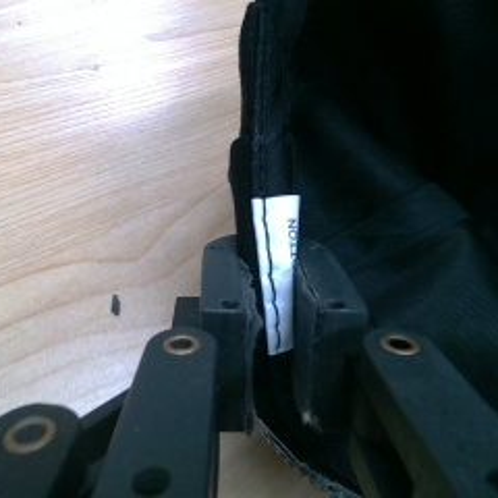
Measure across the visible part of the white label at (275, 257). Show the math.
Physical size ≈ 3.0 cm
Endpoints: (275, 198), (275, 353)
Size in pixels = 353 - 198 = 155 px
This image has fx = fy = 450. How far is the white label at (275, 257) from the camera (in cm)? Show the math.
Distance = focal length · physical size / size in pixels = 450 · 3.0 / 155 = 8.7 cm
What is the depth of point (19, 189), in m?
0.16
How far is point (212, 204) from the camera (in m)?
0.17
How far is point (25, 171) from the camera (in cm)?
16.2
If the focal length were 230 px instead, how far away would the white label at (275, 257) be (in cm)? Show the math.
Distance = focal length · physical size / size in pixels = 230 · 3.0 / 155 = 4.5 cm
